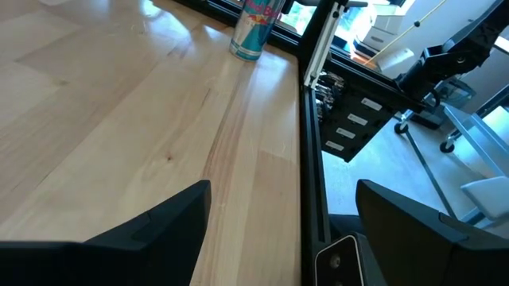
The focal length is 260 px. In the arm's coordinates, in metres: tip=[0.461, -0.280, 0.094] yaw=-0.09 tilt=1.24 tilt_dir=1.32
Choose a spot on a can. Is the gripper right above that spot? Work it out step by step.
Can: at (258, 23)
Spot straight below the gripper: (212, 276)
Gap right in the image ≈ 0.000 m
Gap up in the image ≈ 0.317 m
Image right, in the arm's axes = (cos(yaw), sin(yaw)) = (cos(-0.09), sin(-0.09)) = (0.996, -0.090)
Image up, in the arm's axes = (-sin(yaw), cos(yaw)) = (0.090, 0.996)
Move = gap right × image right + gap up × image up = 0.000 × (0.996, -0.090) + 0.317 × (0.090, 0.996) = (0.029, 0.316) m
Target = tip + move = (0.461, -0.280) + (0.029, 0.316) = (0.490, 0.036) m
Length of the move = √(0.029² + 0.316²) = 0.317 m
Lined up (within 0.02 m)? 0.317 ≥ 0.02, so no
